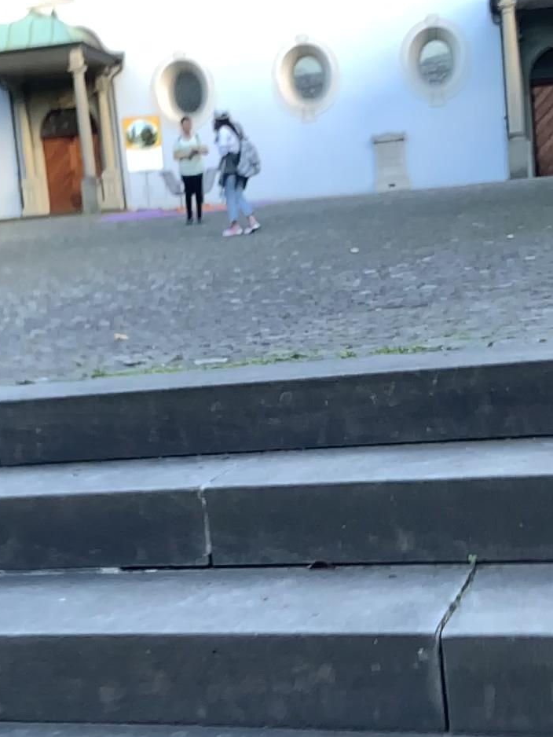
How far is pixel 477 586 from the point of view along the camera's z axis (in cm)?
194

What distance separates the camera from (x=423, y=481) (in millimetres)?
2095

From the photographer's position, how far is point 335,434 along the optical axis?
7.87 ft

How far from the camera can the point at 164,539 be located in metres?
2.23

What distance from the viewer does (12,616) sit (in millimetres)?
2007

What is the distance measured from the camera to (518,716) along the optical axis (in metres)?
1.70

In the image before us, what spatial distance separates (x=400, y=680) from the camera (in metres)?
1.75

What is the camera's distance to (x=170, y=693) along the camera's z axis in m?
1.87

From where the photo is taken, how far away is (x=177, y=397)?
2570mm

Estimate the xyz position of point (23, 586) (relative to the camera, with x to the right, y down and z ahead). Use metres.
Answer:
(-0.44, 0.38, 2.18)
